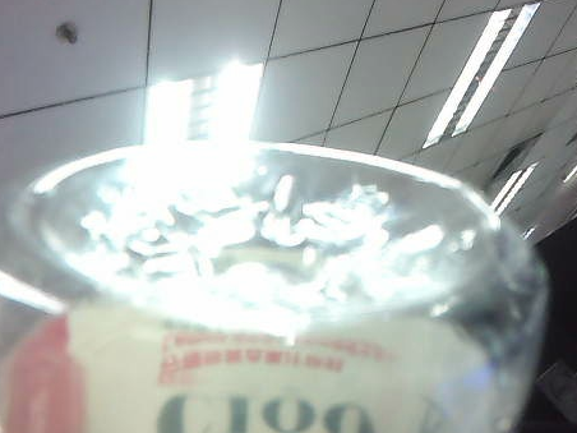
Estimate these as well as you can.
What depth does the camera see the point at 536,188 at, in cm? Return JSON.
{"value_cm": 509.1}
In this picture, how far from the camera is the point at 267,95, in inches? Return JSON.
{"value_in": 88.8}
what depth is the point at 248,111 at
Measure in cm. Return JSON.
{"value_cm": 223.6}
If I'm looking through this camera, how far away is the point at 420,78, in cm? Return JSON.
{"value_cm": 284.0}
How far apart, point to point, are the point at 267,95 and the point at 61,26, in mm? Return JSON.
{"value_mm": 857}
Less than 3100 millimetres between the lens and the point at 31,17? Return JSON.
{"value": true}
